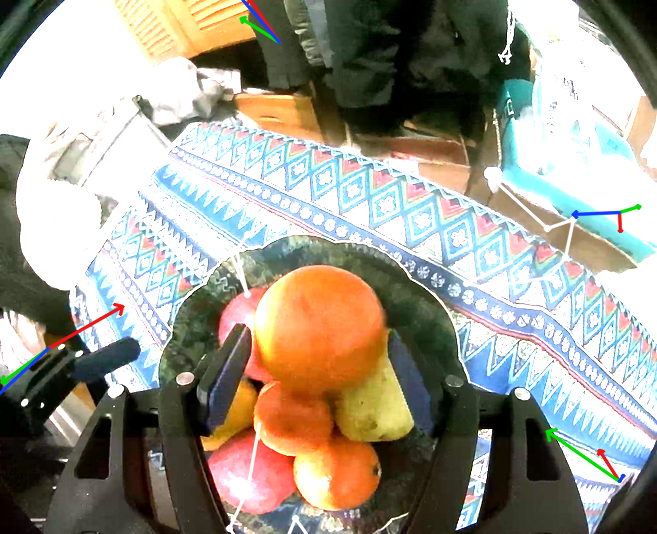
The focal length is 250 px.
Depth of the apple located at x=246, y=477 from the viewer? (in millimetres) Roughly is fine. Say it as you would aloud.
One hundred fifteen millimetres.
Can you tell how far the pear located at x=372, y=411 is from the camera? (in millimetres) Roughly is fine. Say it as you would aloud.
One hundred eighteen millimetres.
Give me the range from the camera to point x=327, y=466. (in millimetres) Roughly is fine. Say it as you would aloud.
One hundred sixteen millimetres.
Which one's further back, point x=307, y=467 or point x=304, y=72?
Point x=304, y=72.
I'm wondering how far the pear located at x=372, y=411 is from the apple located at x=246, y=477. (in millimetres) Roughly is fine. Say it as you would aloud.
Ninety-three millimetres.
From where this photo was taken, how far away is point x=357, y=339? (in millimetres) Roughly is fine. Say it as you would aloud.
One hundred fourteen millimetres.
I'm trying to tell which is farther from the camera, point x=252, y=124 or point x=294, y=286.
Point x=252, y=124.
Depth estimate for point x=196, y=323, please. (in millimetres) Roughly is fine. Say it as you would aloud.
Two hundred eleven millimetres.
